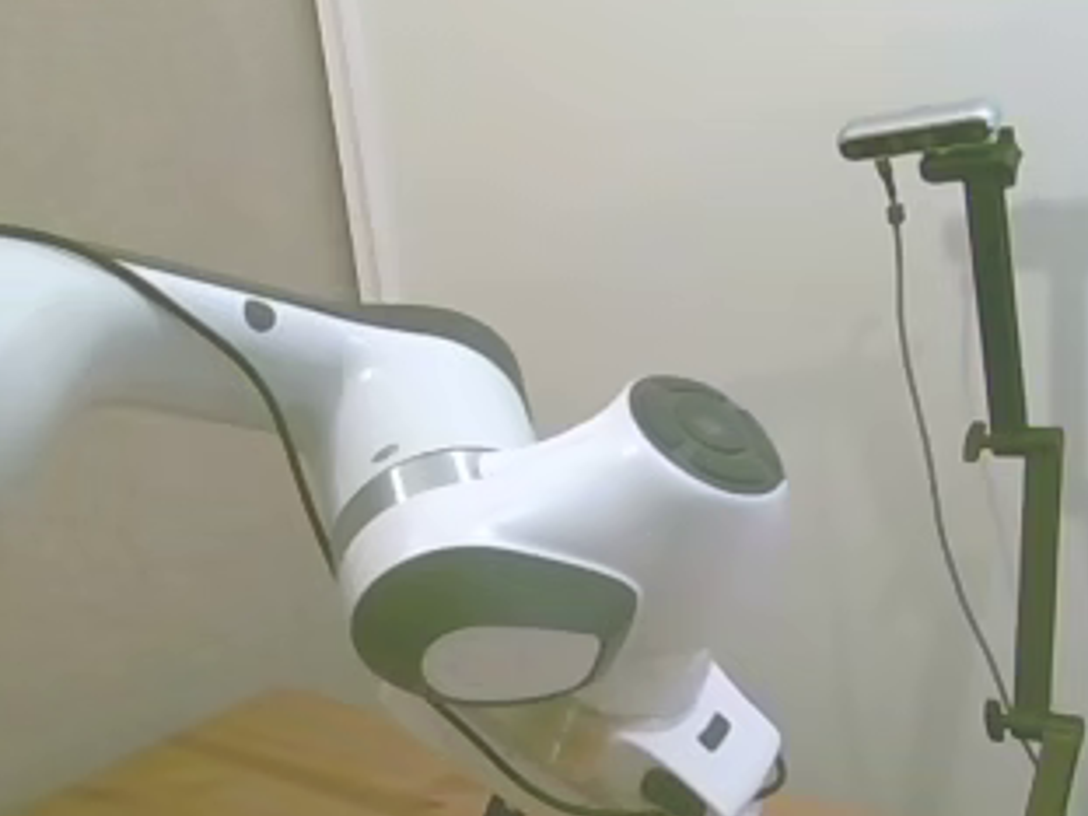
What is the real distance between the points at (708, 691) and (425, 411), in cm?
19.2
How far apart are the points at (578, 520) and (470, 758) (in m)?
0.22
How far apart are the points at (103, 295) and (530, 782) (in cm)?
32.1
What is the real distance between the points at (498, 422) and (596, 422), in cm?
4.5
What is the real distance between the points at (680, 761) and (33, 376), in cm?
31.9
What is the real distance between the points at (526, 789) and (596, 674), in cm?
15.7
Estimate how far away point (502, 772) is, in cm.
68.2
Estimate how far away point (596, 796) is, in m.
0.66
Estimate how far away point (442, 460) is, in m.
0.53
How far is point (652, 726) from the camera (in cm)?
59.6
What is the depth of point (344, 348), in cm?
56.7
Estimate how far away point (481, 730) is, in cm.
67.5
